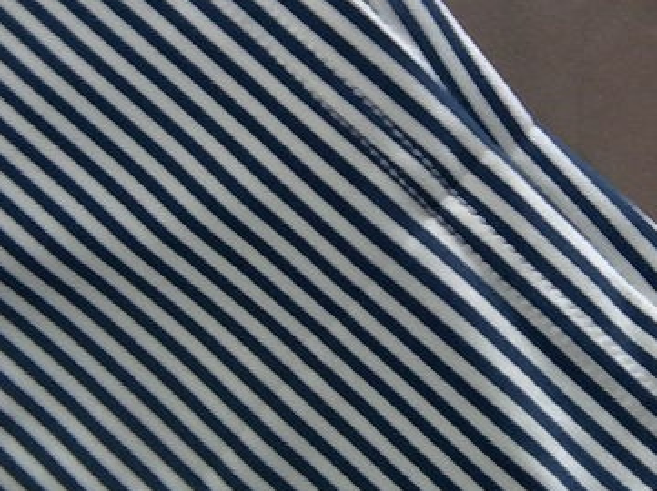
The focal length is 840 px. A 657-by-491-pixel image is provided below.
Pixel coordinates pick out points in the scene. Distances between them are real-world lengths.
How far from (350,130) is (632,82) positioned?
0.207ft

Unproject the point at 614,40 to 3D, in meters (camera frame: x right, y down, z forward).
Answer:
(0.063, -0.045, 0.186)

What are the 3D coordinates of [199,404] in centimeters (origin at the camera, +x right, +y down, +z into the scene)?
(-2.9, 3.6, 19.1)

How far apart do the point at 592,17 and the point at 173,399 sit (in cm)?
12.7

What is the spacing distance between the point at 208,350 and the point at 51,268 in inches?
1.58

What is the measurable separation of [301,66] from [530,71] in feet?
0.17

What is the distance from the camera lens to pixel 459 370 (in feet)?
0.60

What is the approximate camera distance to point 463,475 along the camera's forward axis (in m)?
0.18

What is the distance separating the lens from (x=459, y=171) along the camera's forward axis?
0.18m

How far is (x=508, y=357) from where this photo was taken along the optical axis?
18.1 centimetres

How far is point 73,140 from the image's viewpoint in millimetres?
196

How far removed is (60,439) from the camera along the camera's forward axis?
194mm

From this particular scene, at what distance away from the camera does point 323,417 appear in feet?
0.61

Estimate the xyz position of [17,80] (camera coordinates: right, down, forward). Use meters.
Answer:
(-0.071, -0.038, 0.199)

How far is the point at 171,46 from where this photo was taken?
193 millimetres

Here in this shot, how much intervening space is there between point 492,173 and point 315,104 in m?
0.04

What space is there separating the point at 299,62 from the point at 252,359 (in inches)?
2.64

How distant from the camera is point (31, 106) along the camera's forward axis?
7.79 inches
